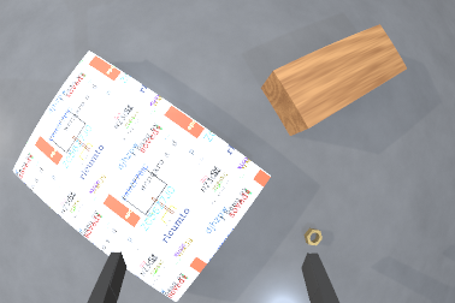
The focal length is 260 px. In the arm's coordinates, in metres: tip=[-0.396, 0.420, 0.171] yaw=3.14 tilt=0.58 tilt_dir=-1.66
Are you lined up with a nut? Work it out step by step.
Nut: at (317, 237)
Where the gripper would land: (208, 231)
Error right in the picture ≈ 0.114 m
Error up in the picture ≈ -0.016 m
Picture right, in the arm's axes = (cos(yaw), sin(yaw)) = (cos(3.14), sin(3.14)) = (-1.000, 0.002)
Picture up, in the arm's axes = (-sin(yaw), cos(yaw)) = (-0.002, -1.000)
Move = error right × picture right + error up × picture up = 0.114 × (-1.000, 0.002) + (-0.016) × (-0.002, -1.000) = (-0.114, 0.016) m
Target = tip + move = (-0.396, 0.420) + (-0.114, 0.016) = (-0.510, 0.436) m
Distance to move = √((-0.114)² + 0.016²) = 0.115 m
Lined up (within 0.02 m)? 0.115 ≥ 0.02, so no
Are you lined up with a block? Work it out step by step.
Block: at (331, 78)
Where the gripper would land: (208, 231)
Error right in the picture ≈ 0.110 m
Error up in the picture ≈ 0.137 m
Picture right, in the arm's axes = (cos(yaw), sin(yaw)) = (cos(3.14), sin(3.14)) = (-1.000, 0.002)
Picture up, in the arm's axes = (-sin(yaw), cos(yaw)) = (-0.002, -1.000)
Move = error right × picture right + error up × picture up = 0.110 × (-1.000, 0.002) + 0.137 × (-0.002, -1.000) = (-0.110, -0.137) m
Target = tip + move = (-0.396, 0.420) + (-0.110, -0.137) = (-0.506, 0.283) m
Distance to move = √((-0.110)² + (-0.137)²) = 0.176 m
Lined up (within 0.02 m)? 0.176 ≥ 0.02, so no
